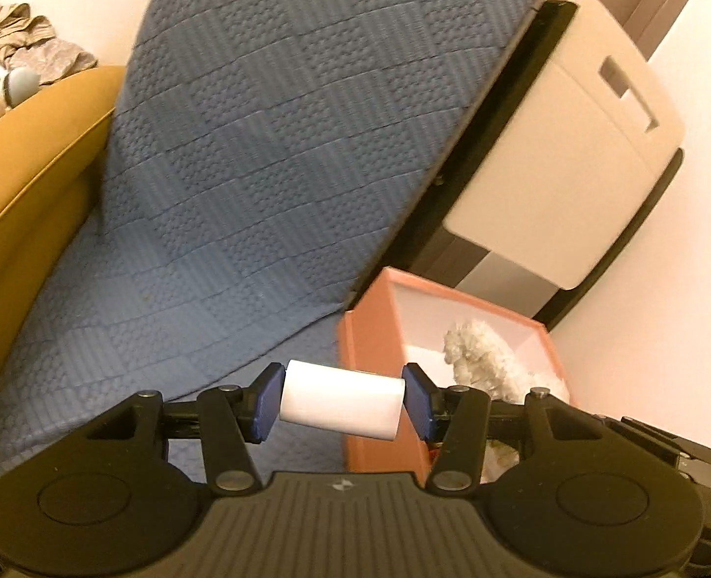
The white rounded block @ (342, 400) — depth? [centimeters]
Looks like 13.9 centimeters.
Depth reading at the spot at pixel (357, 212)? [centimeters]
Its depth is about 41.4 centimeters.
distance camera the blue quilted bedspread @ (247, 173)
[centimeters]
The blue quilted bedspread @ (247, 173) sits about 37.9 centimeters away.
